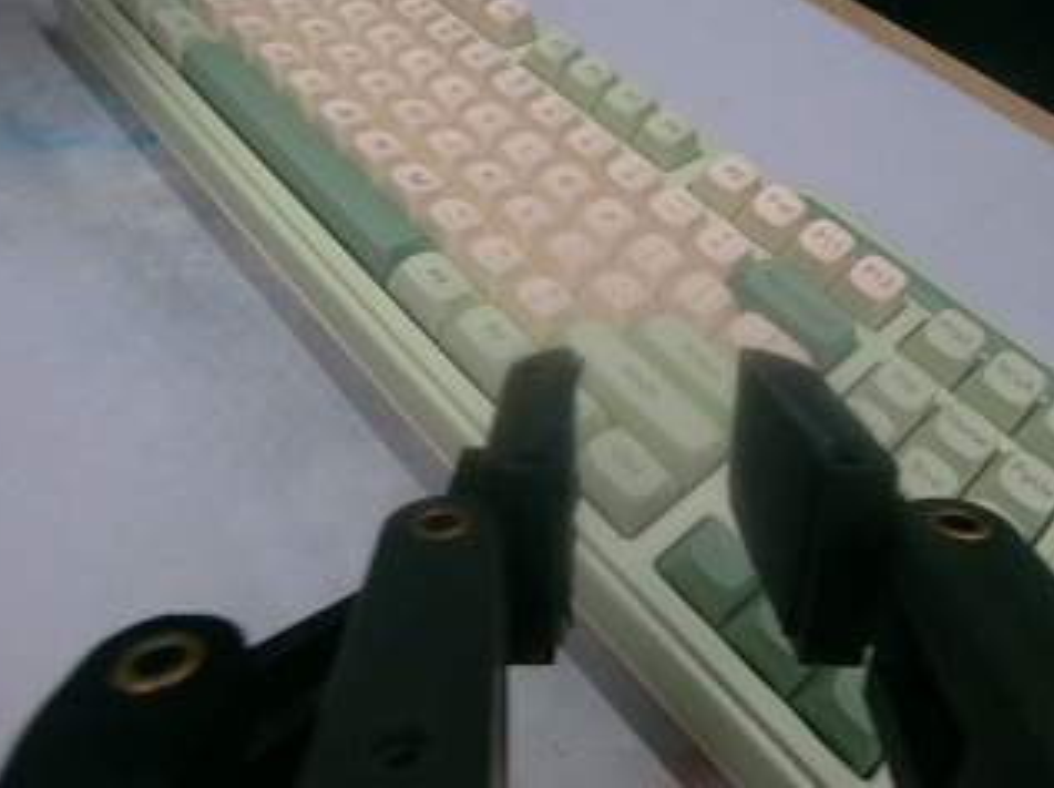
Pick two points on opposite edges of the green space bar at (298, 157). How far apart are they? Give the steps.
Actual span ≈ 1.7 cm
Endpoints: (281, 175), (321, 135)
Span in pixels = √((321 - 281)² + (175 - 135)²) = 57 px
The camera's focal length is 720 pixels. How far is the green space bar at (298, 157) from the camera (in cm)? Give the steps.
Distance = focal length × actual span / span in pixels = 720 × 1.7 / 57 = 21.5 cm
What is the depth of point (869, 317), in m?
0.21
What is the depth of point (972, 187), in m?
0.34
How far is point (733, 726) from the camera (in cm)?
14.0
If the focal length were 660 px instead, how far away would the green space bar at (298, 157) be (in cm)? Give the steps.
Distance = focal length × actual span / span in pixels = 660 × 1.7 / 57 = 19.7 cm
